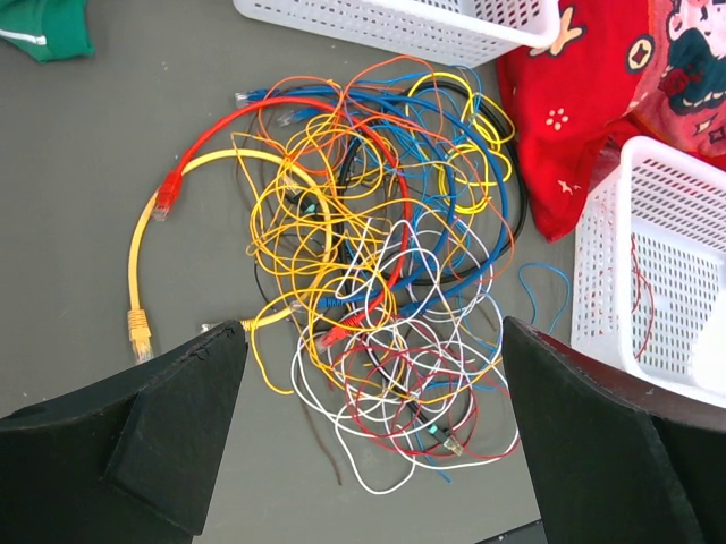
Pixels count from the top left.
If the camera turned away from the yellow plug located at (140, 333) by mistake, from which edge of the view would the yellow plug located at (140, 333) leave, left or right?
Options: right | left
left
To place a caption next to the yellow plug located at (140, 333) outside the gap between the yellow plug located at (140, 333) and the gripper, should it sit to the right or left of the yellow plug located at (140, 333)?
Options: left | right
left
